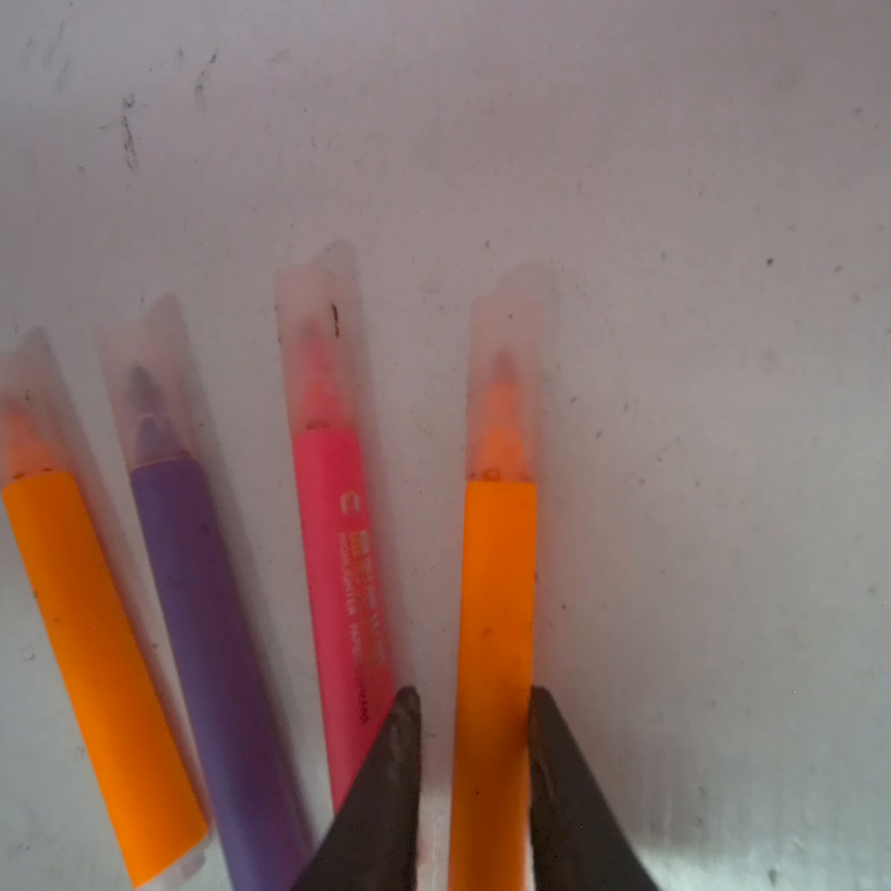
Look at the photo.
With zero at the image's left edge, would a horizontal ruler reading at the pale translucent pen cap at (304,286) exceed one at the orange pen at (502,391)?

no

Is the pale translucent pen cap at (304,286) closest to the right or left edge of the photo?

left

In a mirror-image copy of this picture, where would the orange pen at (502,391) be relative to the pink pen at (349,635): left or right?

left

